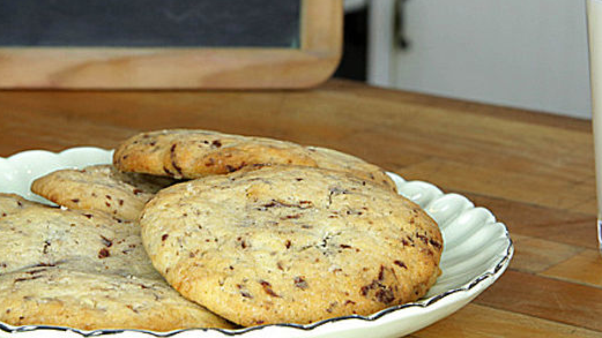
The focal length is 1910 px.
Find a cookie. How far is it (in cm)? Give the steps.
Location: (290, 245)
Endpoints: (142, 235), (440, 254)
Size in the image = sqrt((440 - 142)^2 + (254 - 235)^2) = 299 px
Physical size ≈ 9.0 cm
Depth = focal length * physical size / size in the image = 1910 * 9.0 / 299 = 57.5 cm
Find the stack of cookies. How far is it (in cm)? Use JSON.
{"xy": [171, 240], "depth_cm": 57.0}
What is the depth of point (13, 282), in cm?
56.3
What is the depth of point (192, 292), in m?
0.557
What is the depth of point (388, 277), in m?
0.572
